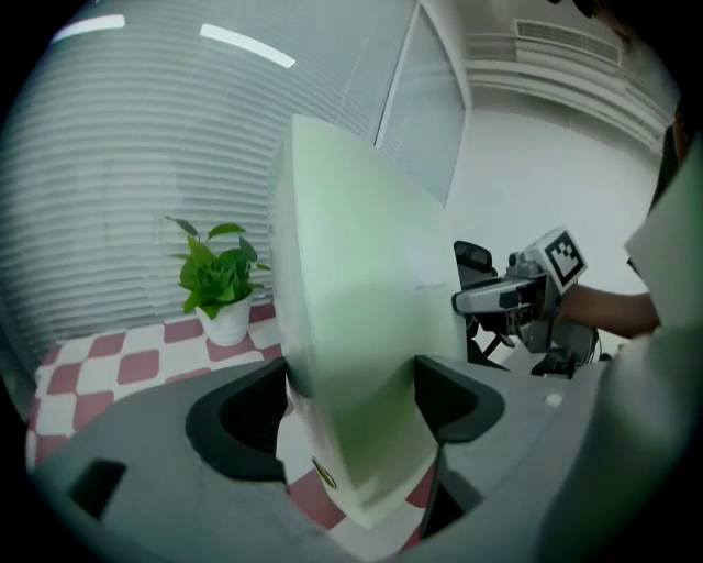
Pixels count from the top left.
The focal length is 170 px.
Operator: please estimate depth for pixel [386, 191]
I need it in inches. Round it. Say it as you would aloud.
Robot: four inches
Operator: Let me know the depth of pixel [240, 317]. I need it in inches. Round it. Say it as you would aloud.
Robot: ten inches
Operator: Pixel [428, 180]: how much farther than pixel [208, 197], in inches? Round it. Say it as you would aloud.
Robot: twenty-seven inches
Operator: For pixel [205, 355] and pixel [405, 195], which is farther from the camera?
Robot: pixel [205, 355]
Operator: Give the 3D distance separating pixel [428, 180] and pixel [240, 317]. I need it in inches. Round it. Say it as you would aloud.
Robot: forty-seven inches
